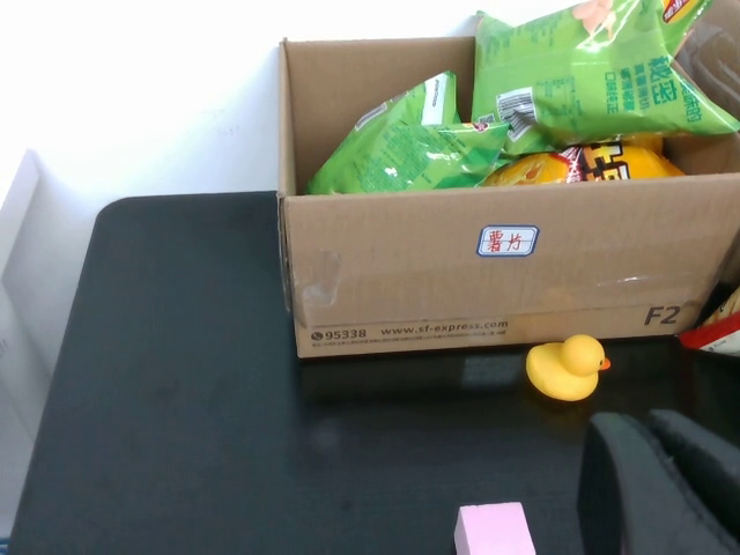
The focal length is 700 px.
**How far is pixel (377, 362) located from pixel (213, 427) (inches)?**
Around 5.0 inches, point to point.

**Tell me the depth offset from pixel (598, 352) to pixel (274, 288). Measure in inches.**
Roughly 3.4 inches farther from the camera.

**I'd like to know which is nearer the camera: pixel (377, 362) or pixel (158, 214).**
Pixel (377, 362), by the look of it.

**distance camera pixel (213, 427)
Measure in inches.**
Roughly 18.7 inches.

**How long would a straight line from pixel (598, 352) to pixel (105, 35) be (inches)?**
~17.6 inches

**how far pixel (158, 214) from pixel (653, 339)
Measure in inches.**
I'd say 17.2 inches.

**What's the camera depth reading for pixel (105, 35) (inches)?**
Estimated at 22.0 inches.

